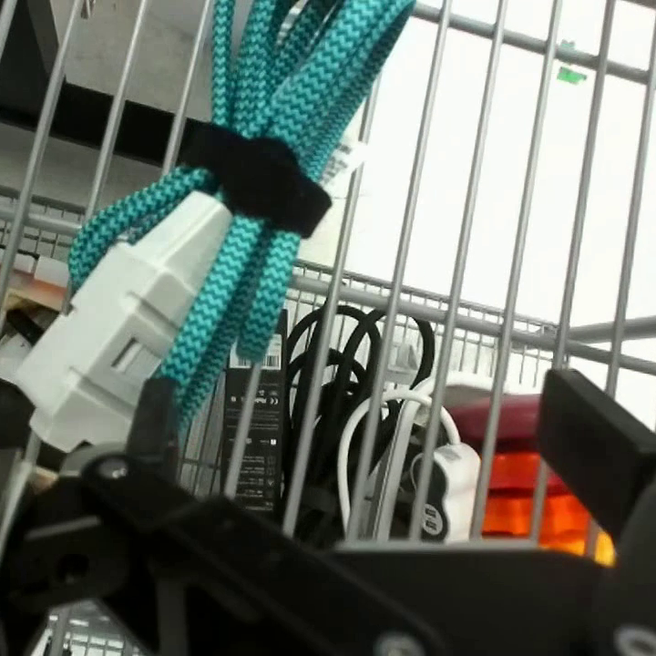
1. What's the grasp width for the white plug located at 101,349?
0.029 m.
2. The length of the white plug located at 101,349 is what?
0.065 m.
